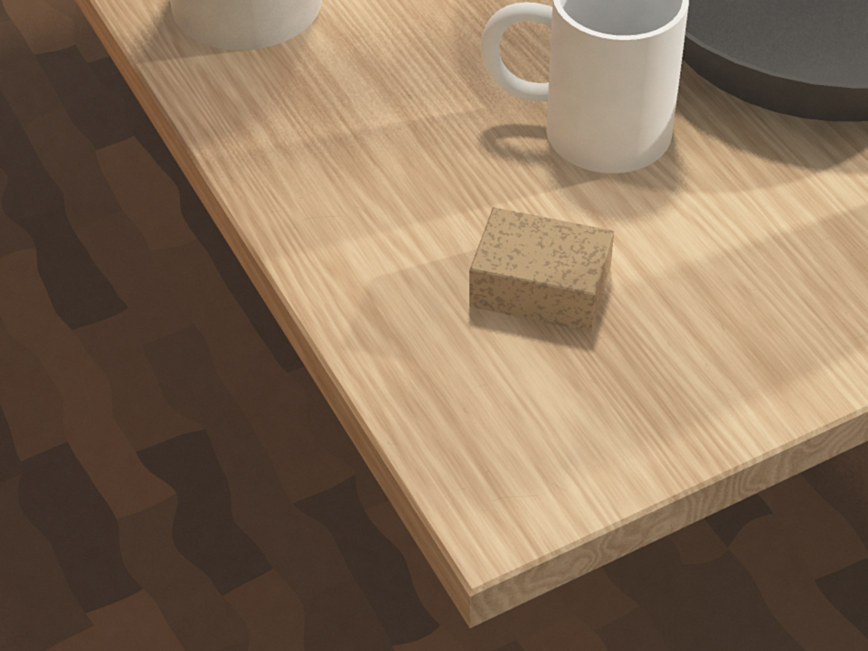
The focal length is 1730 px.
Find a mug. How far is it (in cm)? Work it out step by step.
Position in the image: (601, 77)
Edges: (499, 86), (677, 86)
Apparent size = 677 - 499 = 178 px
Physical size: about 9.5 cm
Depth = focal length * physical size / apparent size = 1730 * 9.5 / 178 = 92.3 cm
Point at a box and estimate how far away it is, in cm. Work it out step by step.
Position in the image: (541, 268)
Edges: (475, 255), (606, 282)
Apparent size = sqrt((606 - 475)^2 + (282 - 255)^2) = 134 px
Physical size: about 6.5 cm
Depth = focal length * physical size / apparent size = 1730 * 6.5 / 134 = 83.9 cm
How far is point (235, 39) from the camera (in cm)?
97.8
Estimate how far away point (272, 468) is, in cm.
171.7
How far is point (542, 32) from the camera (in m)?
0.99
